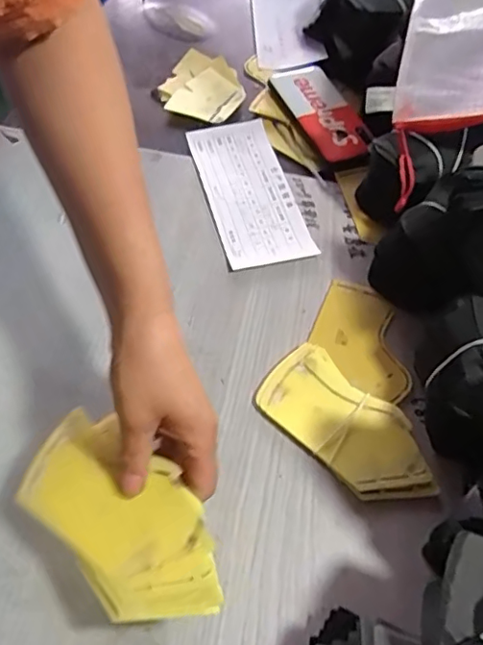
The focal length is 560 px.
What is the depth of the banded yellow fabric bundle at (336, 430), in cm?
47.2
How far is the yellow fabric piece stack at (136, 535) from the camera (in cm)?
38.0
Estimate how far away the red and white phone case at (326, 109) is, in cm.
68.7
